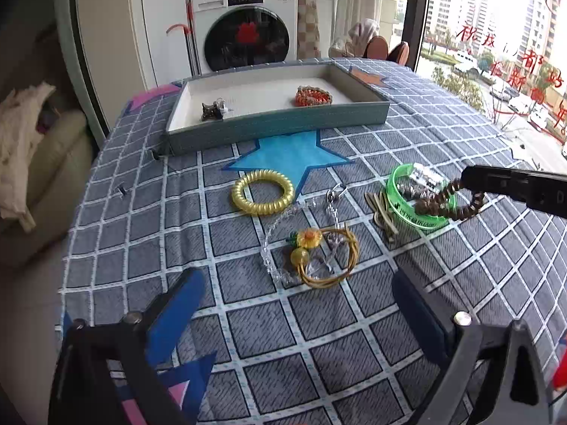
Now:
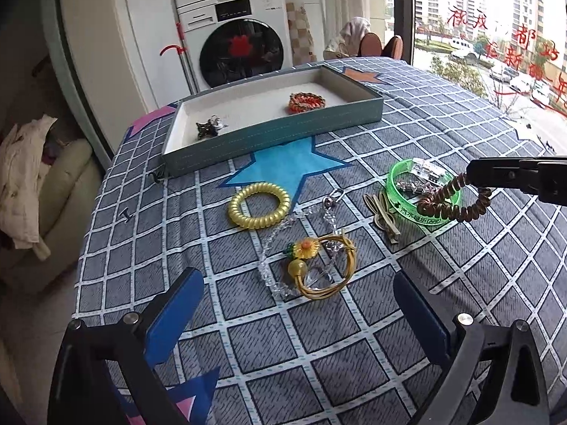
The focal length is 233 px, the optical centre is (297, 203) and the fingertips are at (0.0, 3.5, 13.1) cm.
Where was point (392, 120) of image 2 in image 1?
[395, 124]
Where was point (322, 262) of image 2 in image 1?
[323, 253]
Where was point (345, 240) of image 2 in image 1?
[349, 234]
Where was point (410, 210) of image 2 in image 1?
[409, 211]
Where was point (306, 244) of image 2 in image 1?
[309, 234]
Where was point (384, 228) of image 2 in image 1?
[383, 226]
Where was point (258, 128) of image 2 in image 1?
[264, 116]
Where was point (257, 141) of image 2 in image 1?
[263, 129]
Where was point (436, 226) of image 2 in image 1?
[430, 230]
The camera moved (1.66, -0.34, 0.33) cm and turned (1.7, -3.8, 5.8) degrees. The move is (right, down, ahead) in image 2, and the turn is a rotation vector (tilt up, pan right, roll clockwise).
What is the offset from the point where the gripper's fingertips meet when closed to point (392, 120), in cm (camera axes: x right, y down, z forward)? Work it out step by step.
In image 1: (395, 124)
Lens distortion: significant, but it mostly cancels in the depth
Without the rotation = (395, 124) rotated by (-1.7, 3.8, -5.8) degrees = (404, 119)
Disparity in x = 404 - 392 = 12 px
Pixels from centre = 404 - 297 = 107 px
Depth = (focal length · move right - pixels from centre · move ahead) / disparity = (233 · 1.66 - 107 · 0.33) / 12 = (386.78 - 35.31) / 12 = 351.47 / 12 = 29.3 cm
Right of the camera ≈ 13.3 cm
Down from the camera ≈ -11.7 cm
Offset = (right, down, depth) - fingertips = (13.3, -11.7, 29.3) - (0.0, 3.5, 13.1) = (13.3, -15.2, 16.2) cm
Is that point where the fingertips would close? no
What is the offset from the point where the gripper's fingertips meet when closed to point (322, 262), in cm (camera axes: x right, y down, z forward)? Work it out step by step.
In image 1: (323, 253)
Lens distortion: small
Without the rotation = (323, 253) rotated by (-1.7, 3.8, -5.8) degrees = (344, 257)
Disparity in x = 344 - 322 = 22 px
Pixels from centre = 344 - 297 = 47 px
Depth = (focal length · move right - pixels from centre · move ahead) / disparity = (233 · 1.66 - 47 · 0.33) / 22 = (386.78 - 15.51) / 22 = 371.27 / 22 = 16.9 cm
Right of the camera = (x - centre x) · depth / focal length = (322 - 297) · 16.9 / 233 = 1.8 cm
Down from the camera = (y - centre y) · depth / focal length = (262 - 203) · 16.9 / 233 = 4.3 cm
Offset = (right, down, depth) - fingertips = (1.8, 4.3, 16.9) - (0.0, 3.5, 13.1) = (1.8, 0.8, 3.8) cm
Is that point where the fingertips would close? no
